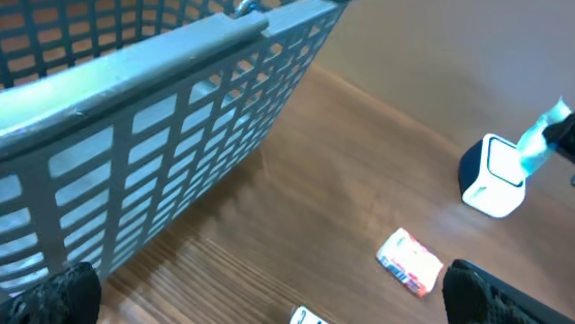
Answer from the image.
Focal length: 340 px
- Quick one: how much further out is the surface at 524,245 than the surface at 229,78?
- It's 40.7 cm farther away.
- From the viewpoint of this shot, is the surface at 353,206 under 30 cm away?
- No.
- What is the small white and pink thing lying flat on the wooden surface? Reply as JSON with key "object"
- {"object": "packet"}
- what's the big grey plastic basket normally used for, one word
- storage
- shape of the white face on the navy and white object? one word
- square
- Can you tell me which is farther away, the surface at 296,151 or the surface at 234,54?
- Farther: the surface at 296,151
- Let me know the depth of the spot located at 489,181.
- Somewhere near 56.8 cm.
